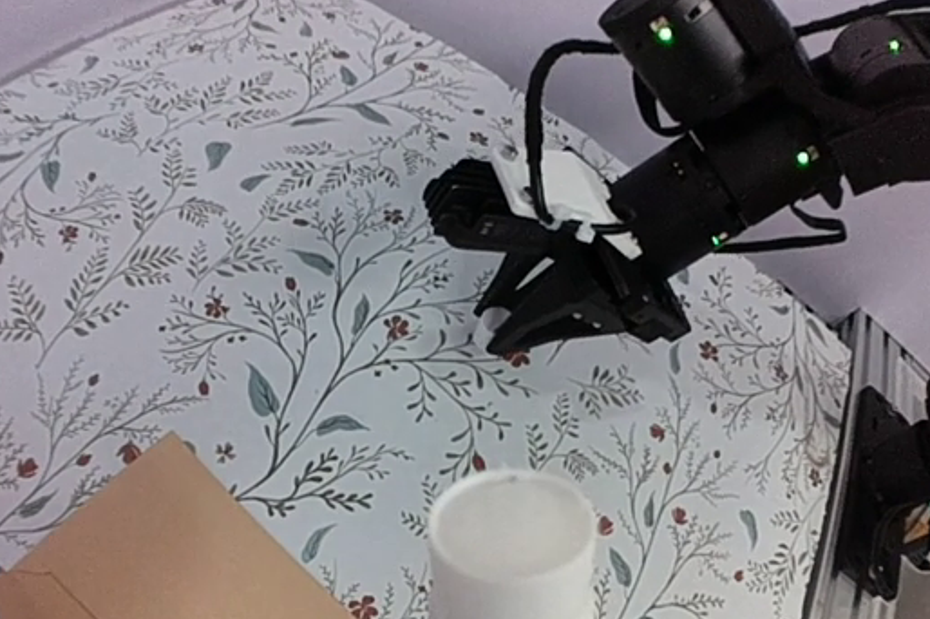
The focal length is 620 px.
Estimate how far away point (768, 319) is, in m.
0.504
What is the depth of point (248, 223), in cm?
35.5
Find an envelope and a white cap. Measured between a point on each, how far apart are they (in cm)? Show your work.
Envelope: at (163, 571), depth ≈ 24.3 cm
White cap: at (509, 531), depth ≈ 6.0 cm
Difference in the image plane ≈ 17.2 cm
Depth difference = 24.3 − 6.0 = 18.3 cm
Straight-line distance = √(difference in the image plane² + depth difference²) = √(17.2² + 18.3²) = 25.1 cm
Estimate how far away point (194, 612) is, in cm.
23.9
